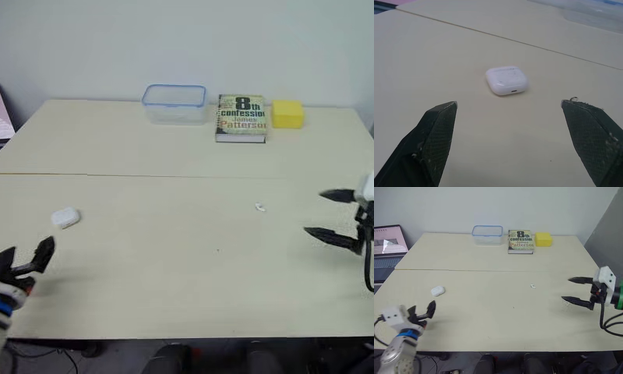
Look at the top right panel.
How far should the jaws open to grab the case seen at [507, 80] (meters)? Roughly 0.049 meters.
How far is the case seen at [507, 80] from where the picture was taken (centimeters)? It's 18.4 centimeters away.
